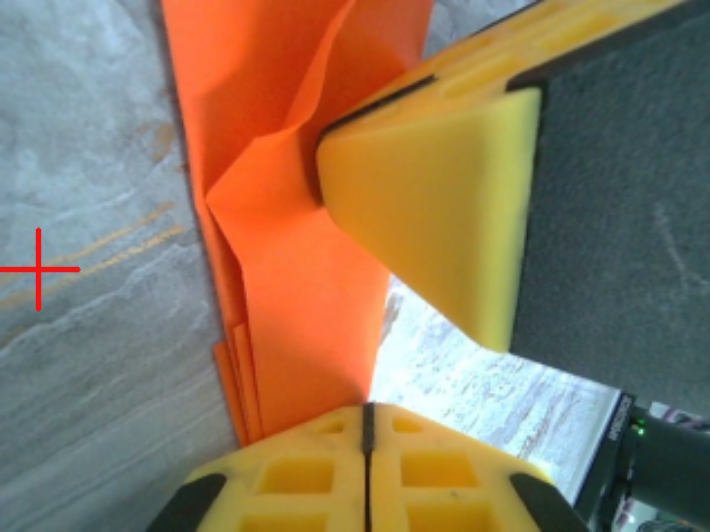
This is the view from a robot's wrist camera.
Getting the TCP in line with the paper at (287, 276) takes 1 cm to the left and 4 cm up.
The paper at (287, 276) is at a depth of 8 cm.
